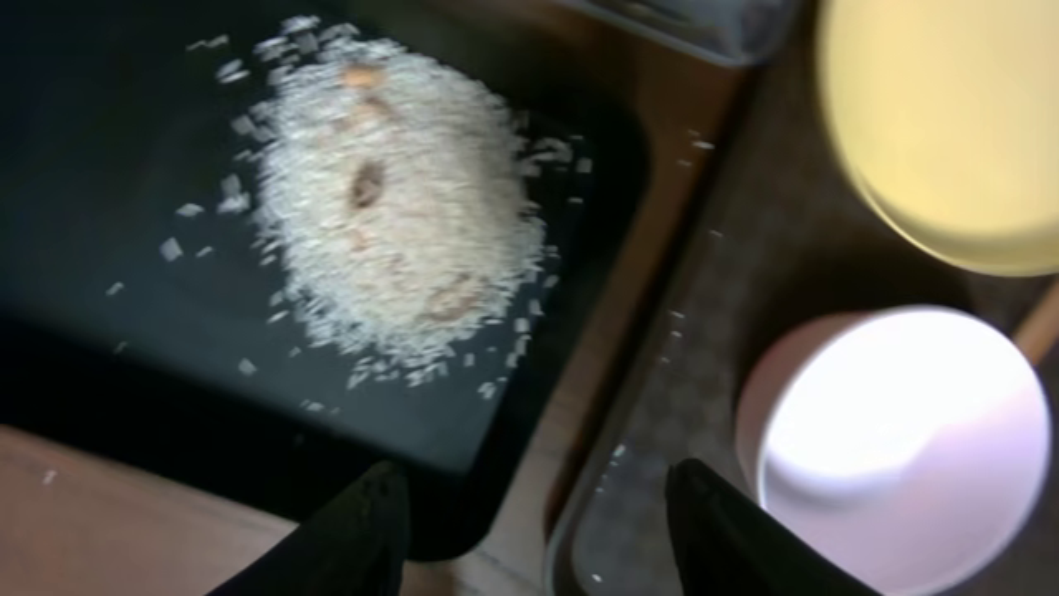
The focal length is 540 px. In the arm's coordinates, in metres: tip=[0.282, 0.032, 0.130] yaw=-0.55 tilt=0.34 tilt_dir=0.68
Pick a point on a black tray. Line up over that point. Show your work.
Black tray: pixel (119, 143)
Spot straight below the gripper: (494, 334)
Offset right in the picture ≈ -0.144 m
Offset up in the picture ≈ 0.077 m
Picture right, in the arm's axes = (cos(yaw), sin(yaw)) = (cos(-0.55), sin(-0.55)) = (0.853, -0.523)
Picture up, in the arm's axes = (-sin(yaw), cos(yaw)) = (0.523, 0.853)
Move = offset right * picture right + offset up * picture up = -0.144 * (0.853, -0.523) + 0.077 * (0.523, 0.853) = (-0.083, 0.141) m
Target = tip + move = (0.282, 0.032) + (-0.083, 0.141) = (0.199, 0.173) m
Distance to move = sqrt((-0.083)^2 + 0.141^2) = 0.164 m
Already lined up (within 0.02 m)? 0.164 >= 0.02, so no
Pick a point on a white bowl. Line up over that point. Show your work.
White bowl: pixel (896, 427)
Spot straight below the gripper: (494, 334)
Offset right in the picture ≈ 0.188 m
Offset up in the picture ≈ -0.047 m
Picture right, in the arm's axes = (cos(yaw), sin(yaw)) = (cos(-0.55), sin(-0.55)) = (0.853, -0.523)
Picture up, in the arm's axes = (-sin(yaw), cos(yaw)) = (0.523, 0.853)
Move = offset right * picture right + offset up * picture up = 0.188 * (0.853, -0.523) + (-0.047) * (0.523, 0.853) = (0.136, -0.138) m
Target = tip + move = (0.282, 0.032) + (0.136, -0.138) = (0.418, -0.106) m
Distance to move = sqrt(0.136^2 + (-0.138)^2) = 0.194 m
Already lined up (within 0.02 m)? 0.194 >= 0.02, so no
